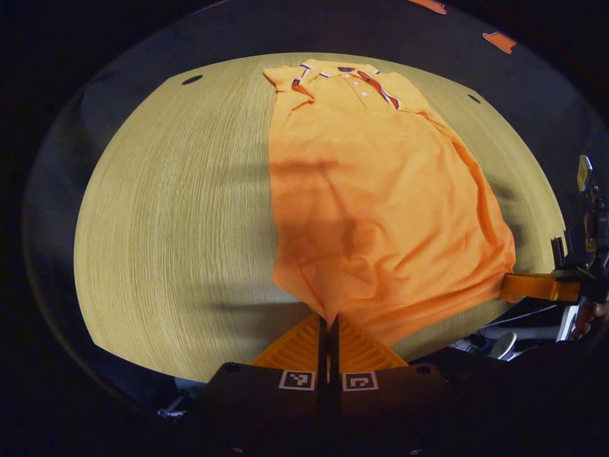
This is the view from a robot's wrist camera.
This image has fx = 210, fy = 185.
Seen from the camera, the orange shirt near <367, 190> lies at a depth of 198 mm.
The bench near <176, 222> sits 185 mm from the camera.
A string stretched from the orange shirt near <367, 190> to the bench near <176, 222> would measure 204 mm.
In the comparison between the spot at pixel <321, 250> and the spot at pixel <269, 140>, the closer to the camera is the spot at pixel <321, 250>.
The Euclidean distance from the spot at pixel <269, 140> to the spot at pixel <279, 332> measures 231 mm.
